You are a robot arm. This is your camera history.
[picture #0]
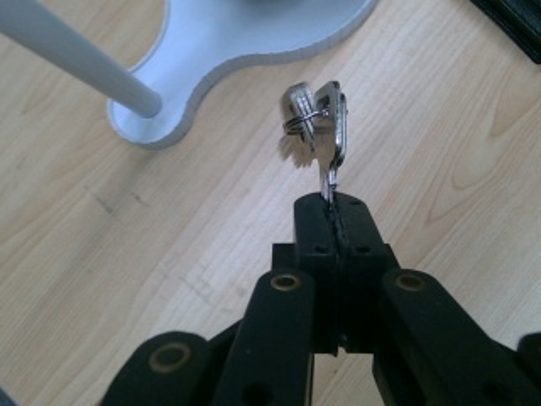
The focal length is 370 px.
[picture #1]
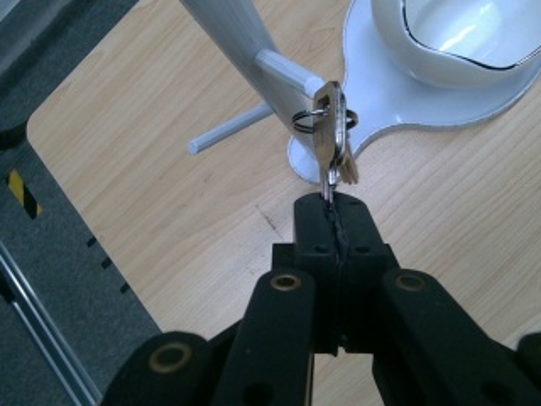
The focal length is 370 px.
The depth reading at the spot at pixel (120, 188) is 384 millimetres.
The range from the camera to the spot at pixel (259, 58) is 148 millimetres.
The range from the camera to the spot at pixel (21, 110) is 1226 millimetres.
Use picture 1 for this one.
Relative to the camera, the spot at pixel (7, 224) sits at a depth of 1205 millimetres.
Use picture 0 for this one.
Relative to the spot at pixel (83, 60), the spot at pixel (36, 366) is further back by 83 millimetres.
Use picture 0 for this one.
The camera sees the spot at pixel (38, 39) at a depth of 160 millimetres.
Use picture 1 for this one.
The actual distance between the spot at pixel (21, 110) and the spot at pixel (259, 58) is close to 1367 millimetres.
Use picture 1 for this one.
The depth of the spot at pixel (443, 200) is 299 millimetres.
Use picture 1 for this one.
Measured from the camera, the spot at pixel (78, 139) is 405 millimetres away.
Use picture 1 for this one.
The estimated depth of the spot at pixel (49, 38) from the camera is 1226 millimetres.
